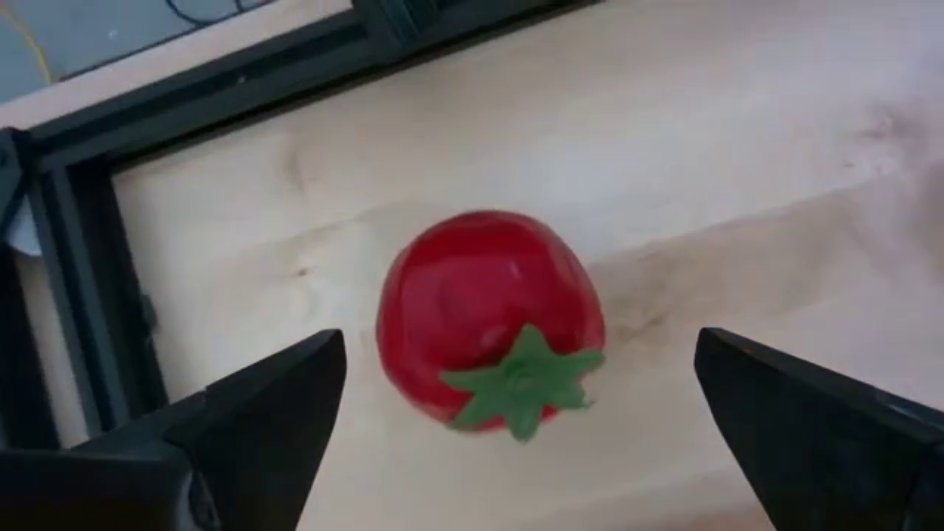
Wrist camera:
(1) In a frame centered on the black frame rail located at (89, 266) with image x pointing right, is the x coordinate of the red toy tomato located at (487, 332) negative or positive?
Solution: positive
(2) Moving the center of a region of interest from the red toy tomato located at (487, 332) over to the black frame rail located at (89, 266), is the horizontal move to the left or right?
Solution: left
(3) If the camera fired its flash, would the black frame rail located at (89, 266) catch more of that light than the red toy tomato located at (487, 332)?
Solution: no
(4) If a second camera were placed far out along the first camera's view direction, facing back at it, which object would it see as more distant, the red toy tomato located at (487, 332) or the black frame rail located at (89, 266)?
Solution: the red toy tomato
